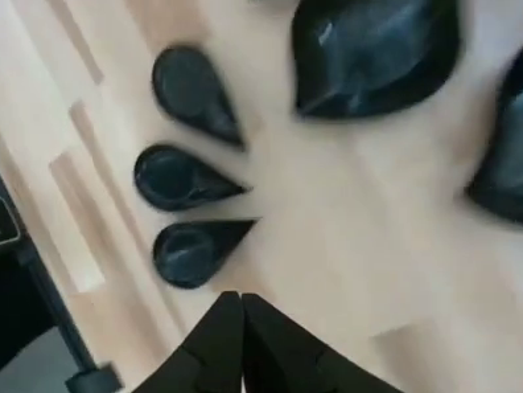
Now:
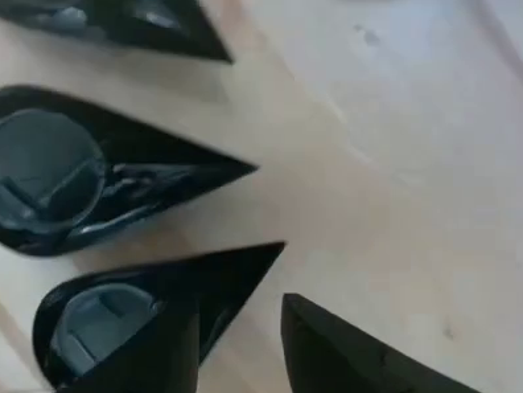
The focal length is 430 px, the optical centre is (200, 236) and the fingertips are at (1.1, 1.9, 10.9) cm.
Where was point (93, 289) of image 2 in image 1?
[183, 230]
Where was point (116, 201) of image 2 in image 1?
[199, 195]
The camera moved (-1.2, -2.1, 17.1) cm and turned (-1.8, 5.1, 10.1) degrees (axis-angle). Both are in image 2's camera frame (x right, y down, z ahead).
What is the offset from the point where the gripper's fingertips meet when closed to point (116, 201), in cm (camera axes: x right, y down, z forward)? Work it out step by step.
Match in image 1: (199, 195)
Lens distortion: small, but the shift is too small to rely on once the turn is undone
Depth ≈ 12.4 cm
Right of the camera = (x - centre x) * depth / focal length = (116 - 200) * 12.4 / 430 = -2.4 cm
Down from the camera = (y - centre y) * depth / focal length = (201 - 236) * 12.4 / 430 = -1.0 cm
Offset = (right, down, depth) - fingertips = (-2.4, -1.0, 12.4) - (1.1, 1.9, 10.9) = (-3.5, -2.9, 1.5) cm
Is that point where the fingertips would close? no
